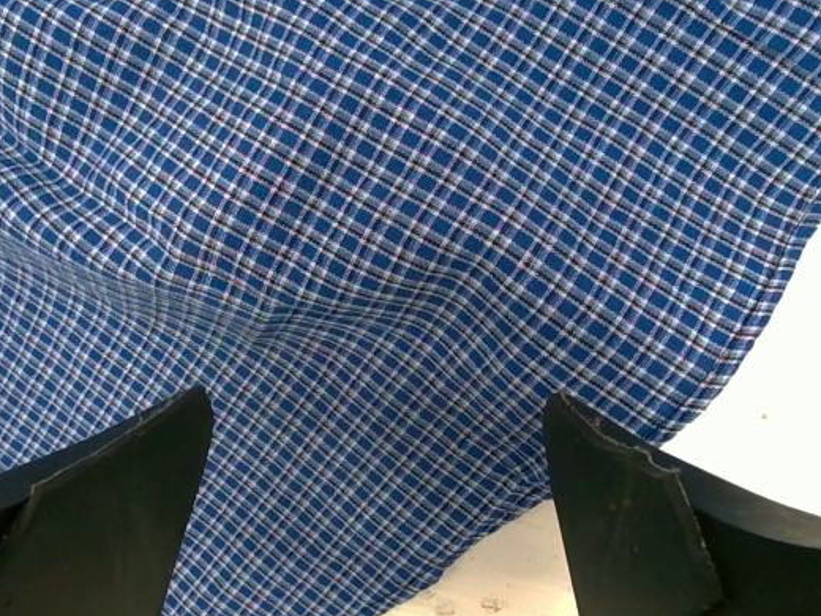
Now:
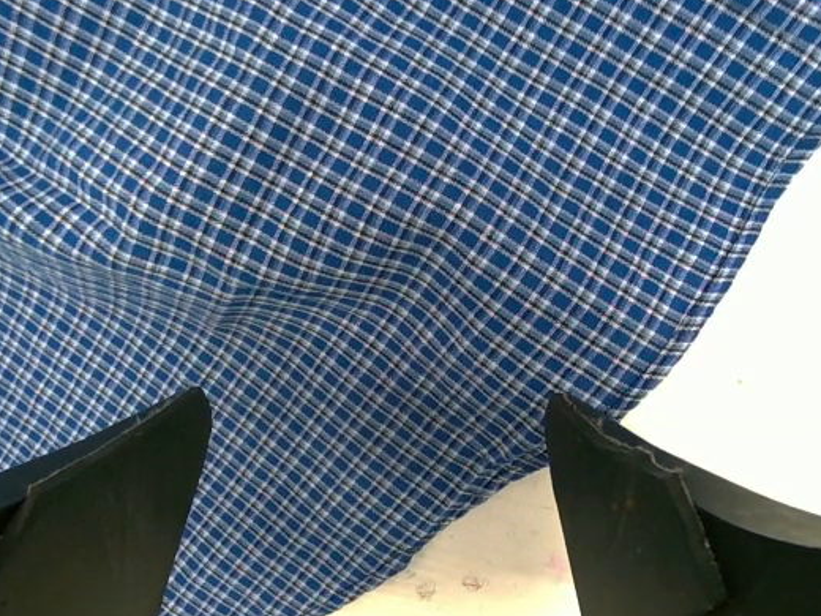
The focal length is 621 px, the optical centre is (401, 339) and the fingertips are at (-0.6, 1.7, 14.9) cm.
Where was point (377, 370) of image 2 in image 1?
[412, 387]
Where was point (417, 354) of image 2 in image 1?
[452, 373]
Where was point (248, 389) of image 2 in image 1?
[284, 402]
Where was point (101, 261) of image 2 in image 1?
[145, 279]
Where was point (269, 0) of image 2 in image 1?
[315, 30]
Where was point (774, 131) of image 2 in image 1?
[804, 173]
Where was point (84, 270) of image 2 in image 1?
[128, 287]
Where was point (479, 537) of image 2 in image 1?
[498, 561]
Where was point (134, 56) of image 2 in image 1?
[183, 81]
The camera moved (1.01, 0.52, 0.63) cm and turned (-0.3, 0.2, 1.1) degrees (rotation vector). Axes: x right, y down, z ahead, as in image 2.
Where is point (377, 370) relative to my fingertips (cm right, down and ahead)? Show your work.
Match in image 1: (412, 387)
Lens distortion: small
Without the rotation = (412, 387) rotated by (0.3, -0.2, -1.1) degrees = (411, 384)
Parallax in x = 411 − 377 = 34 px
Pixels from centre = 411 − 401 = 10 px
Depth = (focal length × move right − pixels from centre × move ahead) / parallax = (621 × 1.01 − 10 × 0.63) / 34 = (627.21 − 6.3) / 34 = 620.91 / 34 = 18.3 cm
Right of the camera = (x − centre x) × depth / focal length = (377 − 401) × 18.3 / 621 = -0.7 cm
Down from the camera = (y − centre y) × depth / focal length = (370 − 339) × 18.3 / 621 = 0.9 cm
From the fingertips = (right, down, depth) − fingertips = (-0.7, 0.9, 18.3) − (-0.6, 1.7, 14.9) = (-0.1, -0.8, 3.4) cm
Between the fingers? no
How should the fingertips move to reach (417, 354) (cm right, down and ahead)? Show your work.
Match in image 1: (452, 373)
Lens distortion: small
Without the rotation = (452, 373) rotated by (0.3, -0.2, -1.1) degrees = (450, 369)
Parallax in x = 450 − 417 = 33 px
Pixels from centre = 450 − 401 = 49 px
Depth = (focal length × move right − pixels from centre × move ahead) / parallax = (621 × 1.01 − 49 × 0.63) / 33 = (627.21 − 30.87) / 33 = 596.34 / 33 = 18.1 cm
Right of the camera = (x − centre x) × depth / focal length = (417 − 401) × 18.1 / 621 = 0.5 cm
Down from the camera = (y − centre y) × depth / focal length = (354 − 339) × 18.1 / 621 = 0.4 cm
From the fingertips = (right, down, depth) − fingertips = (0.5, 0.4, 18.1) − (-0.6, 1.7, 14.9) = (1.1, -1.3, 3.2) cm
Between the fingers? no
